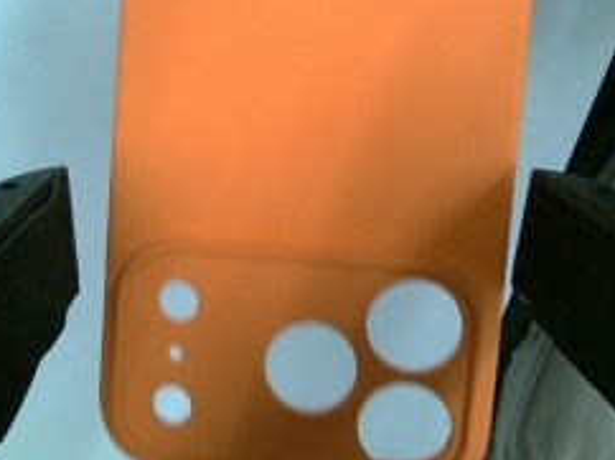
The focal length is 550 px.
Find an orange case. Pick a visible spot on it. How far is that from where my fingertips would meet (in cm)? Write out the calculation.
Where the fingertips would meet: pixel (311, 208), depth ≈ 11.2 cm
Orange case: pixel (324, 31), depth ≈ 9.8 cm
Ahead = object depth − fingertip depth = 9.8 − 11.2 = -1.4 cm
Right of the fingertips ≈ 0.1 cm
Down from the fingertips ≈ -3.2 cm
Total distance = √(ahead² + right² + down²) = √((-1.4)² + 0.1² + (-3.2)²) = 3.5 cm
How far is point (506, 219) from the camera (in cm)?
9.3
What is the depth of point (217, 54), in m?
0.10
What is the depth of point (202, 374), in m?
0.10
